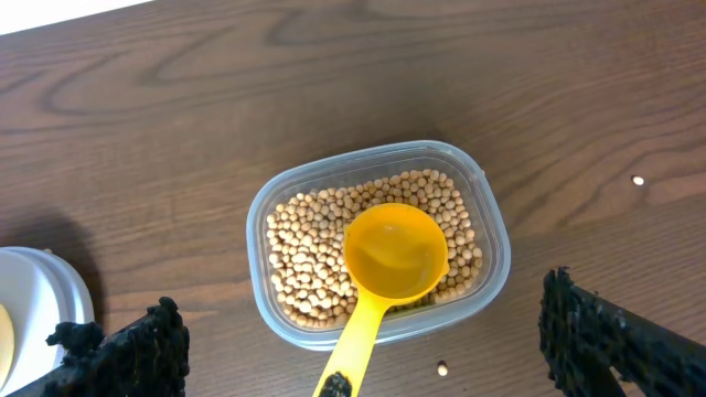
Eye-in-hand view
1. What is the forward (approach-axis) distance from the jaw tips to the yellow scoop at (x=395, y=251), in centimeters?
12.5 cm
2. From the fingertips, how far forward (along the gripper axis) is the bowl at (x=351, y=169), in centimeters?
16.1 cm
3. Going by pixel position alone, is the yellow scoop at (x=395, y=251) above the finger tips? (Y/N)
Y
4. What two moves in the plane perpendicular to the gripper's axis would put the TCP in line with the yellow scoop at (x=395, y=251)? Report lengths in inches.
right: 1.1 in, then down: 2.3 in
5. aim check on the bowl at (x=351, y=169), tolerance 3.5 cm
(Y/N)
Y
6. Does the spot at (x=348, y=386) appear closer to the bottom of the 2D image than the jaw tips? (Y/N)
Y
